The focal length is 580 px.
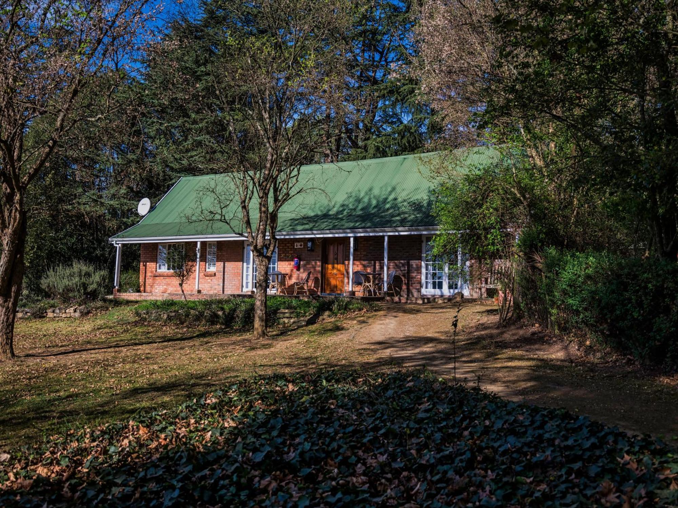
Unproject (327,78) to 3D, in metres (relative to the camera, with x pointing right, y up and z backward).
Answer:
(-0.26, 4.17, -13.78)

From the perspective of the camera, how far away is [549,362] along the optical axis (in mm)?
8781

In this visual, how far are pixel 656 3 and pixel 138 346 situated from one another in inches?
449

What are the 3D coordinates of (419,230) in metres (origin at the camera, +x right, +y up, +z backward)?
(2.46, 0.72, -17.62)

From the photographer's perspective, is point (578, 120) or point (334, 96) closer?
point (578, 120)

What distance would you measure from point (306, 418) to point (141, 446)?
5.18ft

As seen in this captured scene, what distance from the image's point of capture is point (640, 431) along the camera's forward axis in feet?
18.4

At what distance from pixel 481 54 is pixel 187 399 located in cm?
1015

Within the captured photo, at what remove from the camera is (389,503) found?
369 cm

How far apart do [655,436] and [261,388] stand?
431cm

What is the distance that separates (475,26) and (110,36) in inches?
262

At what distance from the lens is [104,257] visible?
29.3m

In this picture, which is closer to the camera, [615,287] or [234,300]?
[615,287]

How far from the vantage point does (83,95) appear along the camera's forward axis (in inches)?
468

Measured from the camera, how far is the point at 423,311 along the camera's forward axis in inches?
594

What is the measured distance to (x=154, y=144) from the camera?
29172mm

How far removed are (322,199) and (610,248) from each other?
12388mm

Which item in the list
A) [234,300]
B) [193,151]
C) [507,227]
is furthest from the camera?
[193,151]

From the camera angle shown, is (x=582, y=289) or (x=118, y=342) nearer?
(x=582, y=289)

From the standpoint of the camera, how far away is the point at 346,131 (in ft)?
54.4

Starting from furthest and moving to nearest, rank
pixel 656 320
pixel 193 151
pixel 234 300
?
1. pixel 193 151
2. pixel 234 300
3. pixel 656 320

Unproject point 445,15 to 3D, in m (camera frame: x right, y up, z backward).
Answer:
(2.72, 6.09, -14.79)

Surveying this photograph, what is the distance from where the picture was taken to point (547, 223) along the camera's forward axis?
11.4 m
